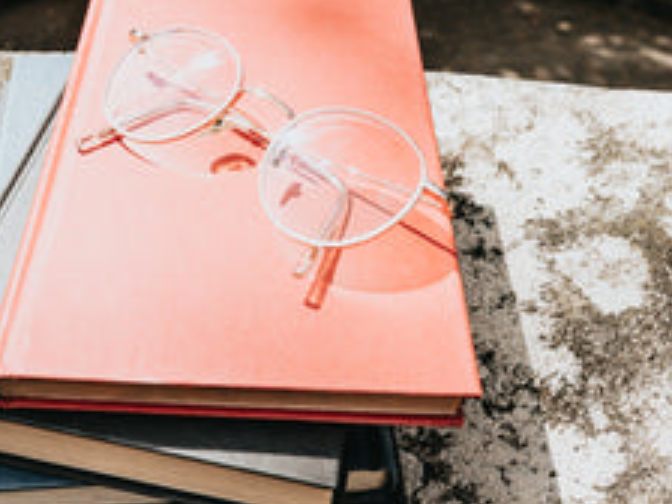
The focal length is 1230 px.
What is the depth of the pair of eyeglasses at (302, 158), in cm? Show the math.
Opposite edges: (128, 37), (404, 221)
Physical size ~ 12.9 cm
Apparent size = sqrt((404 - 128)**2 + (221 - 37)**2) = 332 px
Depth = focal length * physical size / apparent size = 1230 * 12.9 / 332 = 47.8 cm
